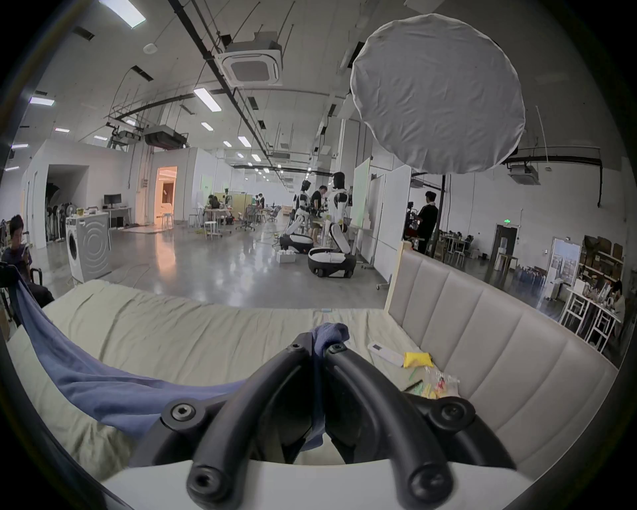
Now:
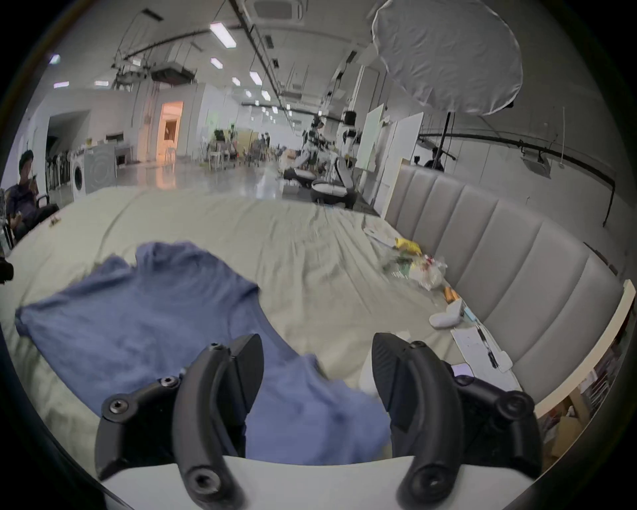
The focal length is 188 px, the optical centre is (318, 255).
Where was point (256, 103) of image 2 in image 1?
[249, 164]
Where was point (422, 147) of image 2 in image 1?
[414, 188]
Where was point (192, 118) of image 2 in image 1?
[186, 183]
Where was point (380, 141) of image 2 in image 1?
[372, 195]
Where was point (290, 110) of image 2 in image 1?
[280, 168]
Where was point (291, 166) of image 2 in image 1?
[286, 232]
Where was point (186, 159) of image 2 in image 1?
[183, 224]
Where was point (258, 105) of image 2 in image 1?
[250, 166]
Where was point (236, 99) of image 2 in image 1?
[228, 162]
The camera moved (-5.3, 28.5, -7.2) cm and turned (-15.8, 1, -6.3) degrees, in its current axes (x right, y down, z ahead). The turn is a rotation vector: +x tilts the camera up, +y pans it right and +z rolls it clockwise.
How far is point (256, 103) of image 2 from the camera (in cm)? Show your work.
In image 1: (249, 164)
Lens distortion: too large to triangulate
Estimated depth ≈ 535.1 cm
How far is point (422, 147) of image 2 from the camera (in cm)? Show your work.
In image 1: (414, 188)
Lens distortion: too large to triangulate
Estimated depth ≈ 594.8 cm
